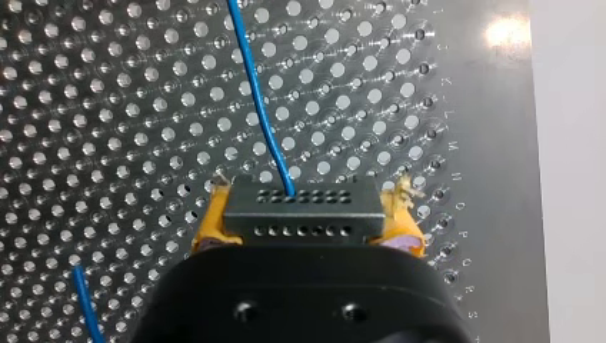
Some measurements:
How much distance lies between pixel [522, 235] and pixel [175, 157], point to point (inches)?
Best guess: 9.4 in.
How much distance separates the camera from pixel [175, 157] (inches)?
11.7 in or so.
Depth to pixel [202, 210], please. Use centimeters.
30.4 cm from the camera.
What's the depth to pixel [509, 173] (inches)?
Around 10.8 in.
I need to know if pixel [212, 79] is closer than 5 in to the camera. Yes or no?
no
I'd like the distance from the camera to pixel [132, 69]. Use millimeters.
Maybe 285 mm.
